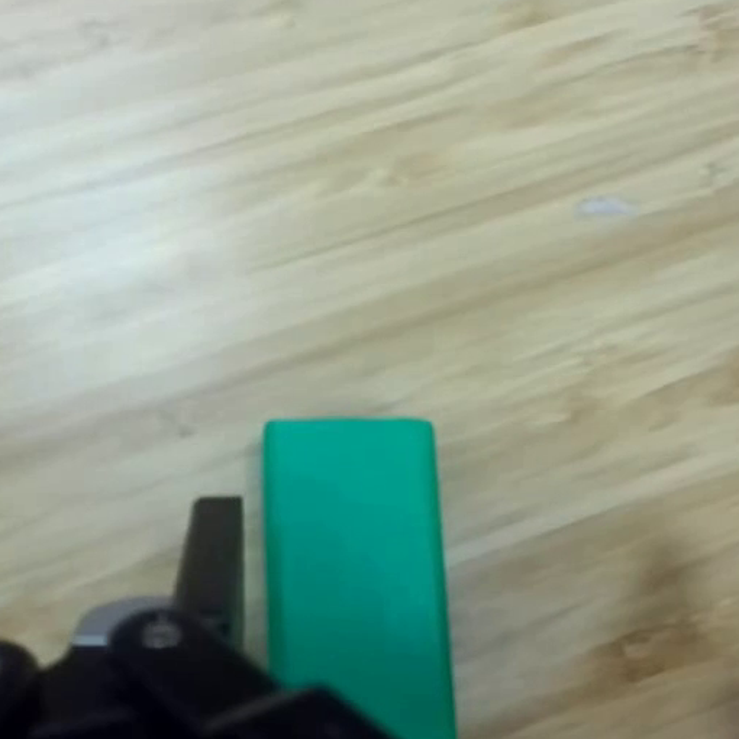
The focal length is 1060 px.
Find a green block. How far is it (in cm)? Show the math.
Pixel: (357, 577)
Edges: (264, 606), (446, 594)
Size in the image = sqrt((446 - 264)**2 + (606 - 594)**2) = 182 px
True size ~ 2.9 cm
Depth = focal length * true size / size in the image = 1060 * 2.9 / 182 = 16.9 cm
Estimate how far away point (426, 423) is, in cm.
17.8
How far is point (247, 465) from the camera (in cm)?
18.5
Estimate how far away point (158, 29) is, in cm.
20.6
